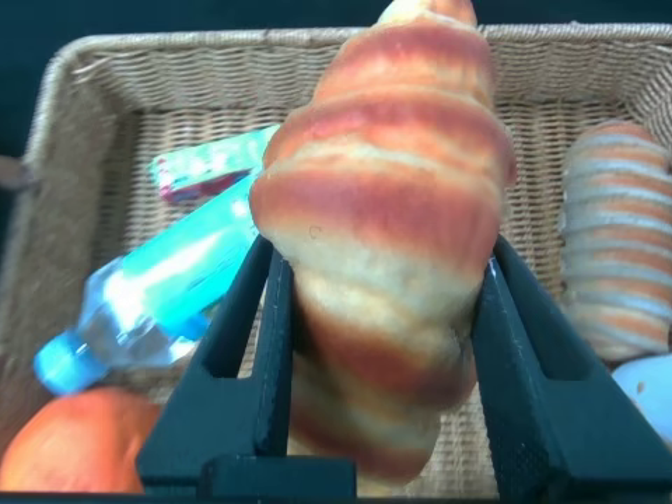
the bread at 382,168 z-depth (m): 0.088
camera distance difference the spot at pixel 37,434 vs the spot at pixel 385,472 (m): 0.094
the spot at pixel 24,88 camera distance (m): 0.356
sensor-to-spot at pixel 70,157 distance (m): 0.285
nearer of the spot at pixel 94,219 and the spot at pixel 297,359: spot at pixel 297,359
distance camera to the spot at pixel 87,118 (m): 0.301
